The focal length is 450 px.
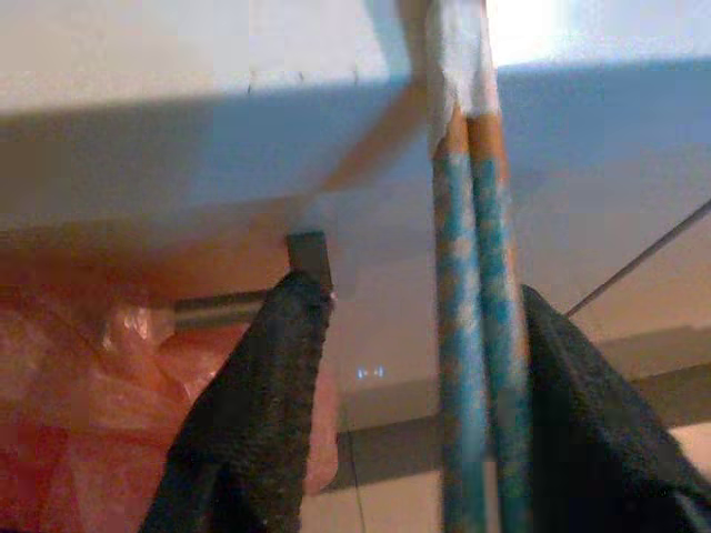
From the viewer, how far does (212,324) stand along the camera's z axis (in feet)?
0.530

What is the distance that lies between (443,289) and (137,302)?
11.8cm

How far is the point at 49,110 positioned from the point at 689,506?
11.2 cm

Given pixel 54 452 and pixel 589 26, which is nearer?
pixel 589 26

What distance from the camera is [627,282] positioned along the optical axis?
0.948 ft

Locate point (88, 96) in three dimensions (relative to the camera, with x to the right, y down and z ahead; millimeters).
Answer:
(-48, -31, 79)

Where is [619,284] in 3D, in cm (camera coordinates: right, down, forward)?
(17.0, 1.0, 29.1)

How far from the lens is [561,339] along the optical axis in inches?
2.95

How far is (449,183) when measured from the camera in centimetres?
7.4

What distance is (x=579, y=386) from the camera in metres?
0.067

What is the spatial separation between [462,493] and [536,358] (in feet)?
0.082

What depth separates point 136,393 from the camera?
15.4 cm

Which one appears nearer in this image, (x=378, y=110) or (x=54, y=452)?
(x=378, y=110)

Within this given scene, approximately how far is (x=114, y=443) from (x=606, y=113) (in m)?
0.196

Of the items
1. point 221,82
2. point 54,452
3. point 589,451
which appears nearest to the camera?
point 589,451

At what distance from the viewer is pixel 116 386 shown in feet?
0.496

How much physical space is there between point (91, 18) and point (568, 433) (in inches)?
4.35

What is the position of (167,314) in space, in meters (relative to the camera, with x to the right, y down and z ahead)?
(-0.067, 0.016, 0.157)

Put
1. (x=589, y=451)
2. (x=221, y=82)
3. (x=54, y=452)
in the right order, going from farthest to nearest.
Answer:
1. (x=54, y=452)
2. (x=221, y=82)
3. (x=589, y=451)

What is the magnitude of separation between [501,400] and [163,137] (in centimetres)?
7.4

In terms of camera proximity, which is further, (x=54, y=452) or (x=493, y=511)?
(x=54, y=452)

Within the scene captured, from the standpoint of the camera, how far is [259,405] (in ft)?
0.218

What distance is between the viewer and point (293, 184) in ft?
0.337
